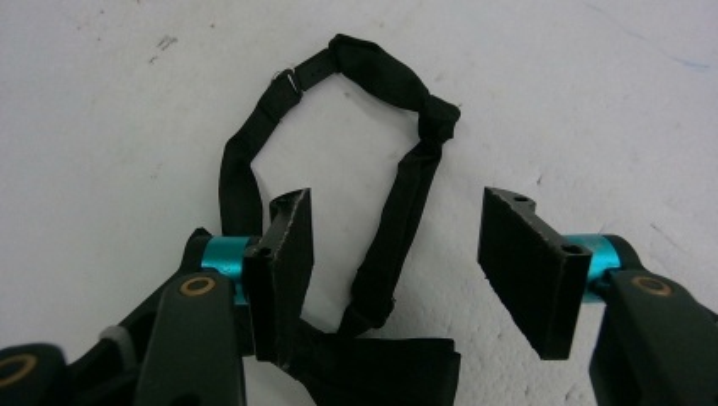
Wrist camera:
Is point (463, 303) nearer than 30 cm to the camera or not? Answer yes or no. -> yes
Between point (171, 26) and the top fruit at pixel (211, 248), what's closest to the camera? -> I don't see any top fruit in this image.
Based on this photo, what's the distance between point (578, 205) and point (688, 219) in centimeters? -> Point (578, 205) and point (688, 219) sit about 4.0 cm from each other.
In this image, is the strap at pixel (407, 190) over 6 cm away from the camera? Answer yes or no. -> yes
